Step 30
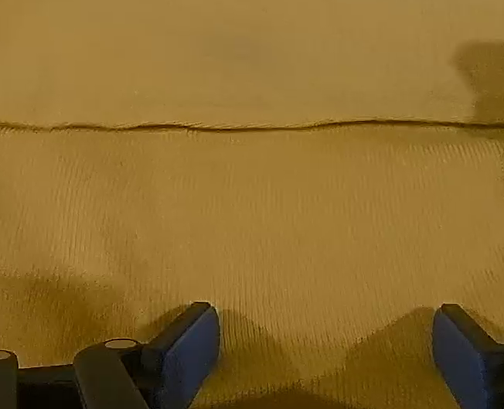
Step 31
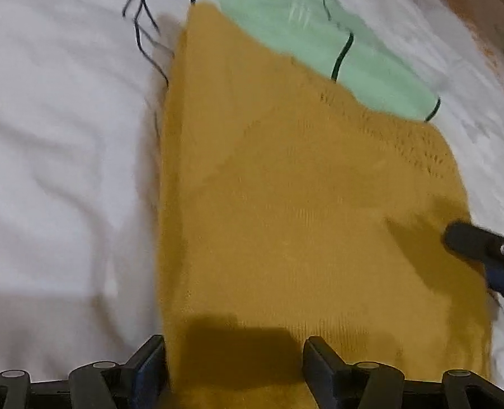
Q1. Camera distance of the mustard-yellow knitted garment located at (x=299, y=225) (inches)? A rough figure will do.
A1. Approx. 7 inches.

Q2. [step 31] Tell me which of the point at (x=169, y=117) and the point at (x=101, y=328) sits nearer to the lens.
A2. The point at (x=101, y=328).

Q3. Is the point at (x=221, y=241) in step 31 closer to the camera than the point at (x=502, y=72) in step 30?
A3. Yes.

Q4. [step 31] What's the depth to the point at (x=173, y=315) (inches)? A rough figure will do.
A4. Approx. 6 inches.

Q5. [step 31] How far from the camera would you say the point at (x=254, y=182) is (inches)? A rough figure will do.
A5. Approx. 7 inches.

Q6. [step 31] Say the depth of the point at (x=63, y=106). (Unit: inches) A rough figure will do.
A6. Approx. 7 inches.

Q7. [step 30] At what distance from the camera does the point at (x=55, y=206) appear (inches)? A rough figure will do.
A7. Approx. 7 inches.

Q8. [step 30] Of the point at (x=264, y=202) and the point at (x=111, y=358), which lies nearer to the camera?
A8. The point at (x=111, y=358).

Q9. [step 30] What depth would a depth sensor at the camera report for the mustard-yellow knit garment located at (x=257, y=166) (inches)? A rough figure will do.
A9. Approx. 7 inches.

